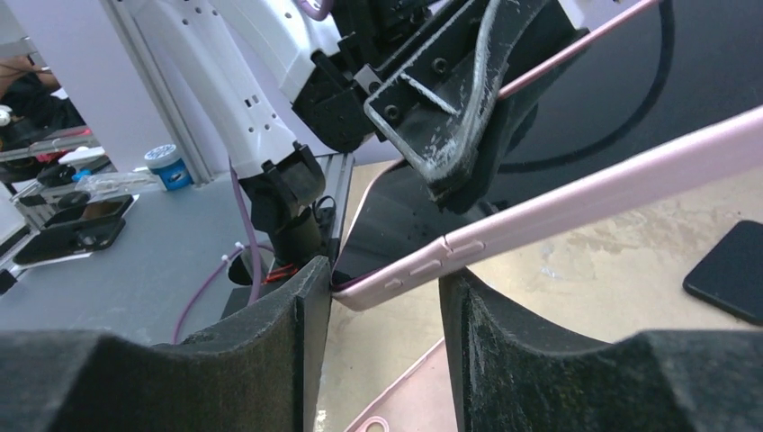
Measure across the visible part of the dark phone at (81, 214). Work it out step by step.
Physical size ≈ 16.2 cm
Edges: (46, 222), (129, 205)
Apparent size = sqrt((129 - 46)^2 + (222 - 205)^2) = 85 px
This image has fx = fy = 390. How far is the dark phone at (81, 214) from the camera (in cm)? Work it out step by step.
Depth = focal length * physical size / apparent size = 390 * 16.2 / 85 = 74.3 cm
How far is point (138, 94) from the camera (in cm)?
83.8
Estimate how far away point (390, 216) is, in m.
0.141
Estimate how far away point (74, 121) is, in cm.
145.3
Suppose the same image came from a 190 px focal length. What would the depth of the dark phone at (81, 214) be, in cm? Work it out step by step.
Depth = focal length * physical size / apparent size = 190 * 16.2 / 85 = 36.2 cm
